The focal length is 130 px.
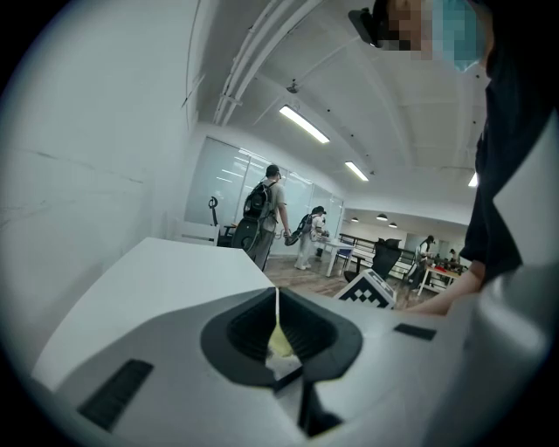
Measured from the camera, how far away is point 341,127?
8.622 ft

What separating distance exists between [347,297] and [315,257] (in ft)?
14.172

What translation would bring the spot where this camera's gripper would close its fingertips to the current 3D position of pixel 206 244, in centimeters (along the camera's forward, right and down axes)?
(84.6, -58.1, 10.6)

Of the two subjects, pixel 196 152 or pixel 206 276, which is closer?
pixel 206 276

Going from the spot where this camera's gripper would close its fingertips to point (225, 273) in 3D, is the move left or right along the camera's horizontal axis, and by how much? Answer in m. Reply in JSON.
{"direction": "left", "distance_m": 0.223}

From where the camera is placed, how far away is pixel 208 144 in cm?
213.1

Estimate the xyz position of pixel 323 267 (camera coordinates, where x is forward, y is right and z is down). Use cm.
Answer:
(335.3, 119.4, 118.3)

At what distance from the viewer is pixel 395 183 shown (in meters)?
3.557

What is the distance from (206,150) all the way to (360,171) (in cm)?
363.2

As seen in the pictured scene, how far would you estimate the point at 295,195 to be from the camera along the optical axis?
3518 mm

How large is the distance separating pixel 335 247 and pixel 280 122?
125.06 inches

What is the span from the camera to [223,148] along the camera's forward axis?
231.5cm

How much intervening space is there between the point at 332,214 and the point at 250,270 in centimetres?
450.6

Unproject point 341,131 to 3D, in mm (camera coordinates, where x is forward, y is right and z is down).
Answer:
(2671, 1542, -2283)

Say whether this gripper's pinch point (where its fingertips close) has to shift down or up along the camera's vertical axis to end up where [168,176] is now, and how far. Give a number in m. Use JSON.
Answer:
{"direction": "up", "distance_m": 0.657}

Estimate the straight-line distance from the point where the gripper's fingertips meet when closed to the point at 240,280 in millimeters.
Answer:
429

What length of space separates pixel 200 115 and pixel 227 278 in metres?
2.985

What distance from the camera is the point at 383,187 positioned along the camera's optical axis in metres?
3.863

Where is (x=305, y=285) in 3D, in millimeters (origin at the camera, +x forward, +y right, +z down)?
(2096, 442, 1059)

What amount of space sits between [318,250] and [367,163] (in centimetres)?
332.9

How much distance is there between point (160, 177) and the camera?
108.9cm

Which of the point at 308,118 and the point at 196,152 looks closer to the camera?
the point at 196,152

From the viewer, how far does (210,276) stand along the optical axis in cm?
43.6

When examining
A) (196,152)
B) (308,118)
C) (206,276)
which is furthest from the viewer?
(308,118)

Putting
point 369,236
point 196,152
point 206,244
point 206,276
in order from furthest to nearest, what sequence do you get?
point 369,236 → point 196,152 → point 206,244 → point 206,276

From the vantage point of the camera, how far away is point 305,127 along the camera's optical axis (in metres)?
2.021

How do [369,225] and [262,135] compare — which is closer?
[262,135]
